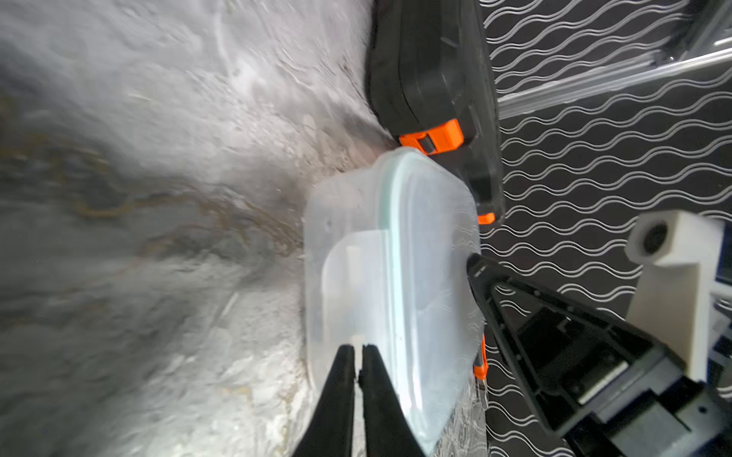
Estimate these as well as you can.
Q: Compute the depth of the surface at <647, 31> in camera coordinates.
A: The surface at <647, 31> sits about 47.6 centimetres away.
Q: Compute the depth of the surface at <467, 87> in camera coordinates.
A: The surface at <467, 87> sits about 20.4 centimetres away.
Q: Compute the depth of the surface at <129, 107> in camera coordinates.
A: The surface at <129, 107> sits about 8.5 centimetres away.
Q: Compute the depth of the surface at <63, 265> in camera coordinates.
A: The surface at <63, 265> sits about 7.1 centimetres away.
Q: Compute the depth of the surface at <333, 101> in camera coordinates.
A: The surface at <333, 101> sits about 18.1 centimetres away.
